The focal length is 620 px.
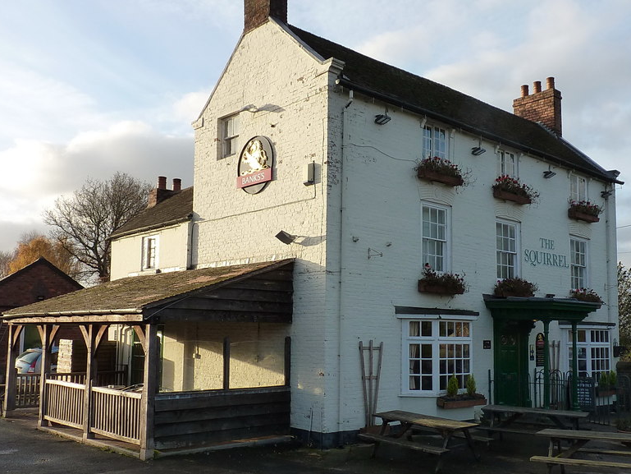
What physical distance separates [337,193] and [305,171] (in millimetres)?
866

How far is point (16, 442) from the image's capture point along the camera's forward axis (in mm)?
12476

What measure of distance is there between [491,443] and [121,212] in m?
36.5

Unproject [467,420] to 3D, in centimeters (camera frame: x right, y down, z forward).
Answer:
(362, 436, 1447)

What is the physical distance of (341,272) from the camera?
12.6 m

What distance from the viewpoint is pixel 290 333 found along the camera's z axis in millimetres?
13179

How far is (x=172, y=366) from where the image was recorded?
1742cm

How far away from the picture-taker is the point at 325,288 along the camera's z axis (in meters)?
12.5

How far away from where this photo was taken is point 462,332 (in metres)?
14.7

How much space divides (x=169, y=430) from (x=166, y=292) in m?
2.60

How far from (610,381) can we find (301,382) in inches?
438

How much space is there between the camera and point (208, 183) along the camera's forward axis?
53.8 ft

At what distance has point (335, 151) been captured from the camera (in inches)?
513

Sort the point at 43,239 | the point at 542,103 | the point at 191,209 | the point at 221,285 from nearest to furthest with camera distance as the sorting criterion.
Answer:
the point at 221,285
the point at 191,209
the point at 542,103
the point at 43,239

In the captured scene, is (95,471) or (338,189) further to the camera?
(338,189)

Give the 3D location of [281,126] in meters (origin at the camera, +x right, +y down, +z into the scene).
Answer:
(-0.75, -2.51, 14.28)

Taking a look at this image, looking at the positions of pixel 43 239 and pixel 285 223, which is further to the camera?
pixel 43 239

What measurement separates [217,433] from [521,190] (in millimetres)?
10113

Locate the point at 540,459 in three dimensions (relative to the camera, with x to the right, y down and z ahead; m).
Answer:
(3.22, 3.19, 8.62)

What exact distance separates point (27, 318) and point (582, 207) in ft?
51.0

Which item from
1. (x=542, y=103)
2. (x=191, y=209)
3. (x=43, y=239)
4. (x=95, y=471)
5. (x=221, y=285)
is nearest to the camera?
(x=95, y=471)

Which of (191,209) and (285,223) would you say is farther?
(191,209)

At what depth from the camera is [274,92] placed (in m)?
14.6
